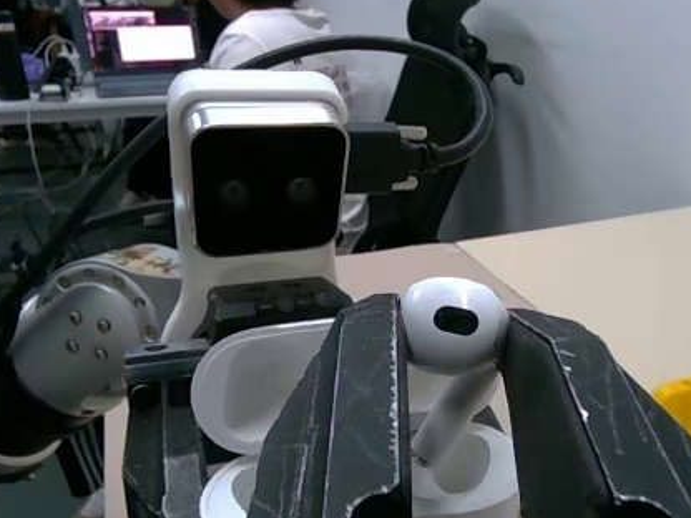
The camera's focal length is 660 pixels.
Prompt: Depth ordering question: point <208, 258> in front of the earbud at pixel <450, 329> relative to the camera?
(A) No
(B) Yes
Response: A

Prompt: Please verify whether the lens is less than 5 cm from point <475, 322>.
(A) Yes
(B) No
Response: B

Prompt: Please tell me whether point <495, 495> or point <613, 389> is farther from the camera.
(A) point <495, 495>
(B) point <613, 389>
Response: A

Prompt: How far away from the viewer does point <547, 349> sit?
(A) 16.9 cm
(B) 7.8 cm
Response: B

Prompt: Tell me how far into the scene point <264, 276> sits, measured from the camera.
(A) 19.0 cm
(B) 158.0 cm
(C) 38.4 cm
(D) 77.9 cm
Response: A

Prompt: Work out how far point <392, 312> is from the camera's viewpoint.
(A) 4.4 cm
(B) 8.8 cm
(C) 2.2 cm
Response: B

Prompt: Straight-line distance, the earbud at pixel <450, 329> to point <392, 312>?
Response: 1.2 cm.

